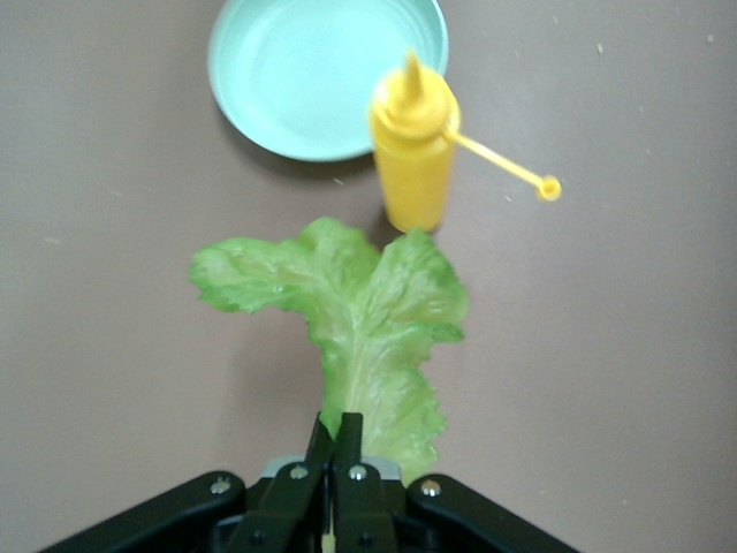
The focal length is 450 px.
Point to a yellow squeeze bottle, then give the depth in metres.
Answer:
(411, 145), 0.220 metres

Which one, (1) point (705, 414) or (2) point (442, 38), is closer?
(1) point (705, 414)

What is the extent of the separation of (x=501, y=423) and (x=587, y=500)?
77mm

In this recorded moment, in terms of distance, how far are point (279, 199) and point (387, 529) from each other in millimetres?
318

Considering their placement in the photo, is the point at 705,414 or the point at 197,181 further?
the point at 197,181

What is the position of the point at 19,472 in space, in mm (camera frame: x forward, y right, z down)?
(350, -279, 154)

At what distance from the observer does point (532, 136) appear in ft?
1.197

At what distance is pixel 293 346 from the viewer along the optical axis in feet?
1.146

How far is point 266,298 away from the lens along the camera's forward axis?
203mm

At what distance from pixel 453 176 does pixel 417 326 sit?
7.69 inches

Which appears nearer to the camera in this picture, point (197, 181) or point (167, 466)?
point (167, 466)

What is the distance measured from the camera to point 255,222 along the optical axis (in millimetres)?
372

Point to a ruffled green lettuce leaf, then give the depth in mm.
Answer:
(357, 317), 201 mm

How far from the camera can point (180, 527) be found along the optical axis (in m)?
0.097

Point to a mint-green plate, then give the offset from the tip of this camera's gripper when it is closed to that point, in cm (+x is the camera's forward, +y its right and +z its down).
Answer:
(310, 74), offset (22.4, -4.3, -23.8)

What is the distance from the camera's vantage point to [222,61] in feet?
1.253

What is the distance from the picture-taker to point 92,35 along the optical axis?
42.3cm

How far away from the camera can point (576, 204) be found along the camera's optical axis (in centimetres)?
35.1

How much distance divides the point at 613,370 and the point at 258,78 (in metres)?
0.374

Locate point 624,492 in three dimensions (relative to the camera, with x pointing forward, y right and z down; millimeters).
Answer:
(310, 178, 150)
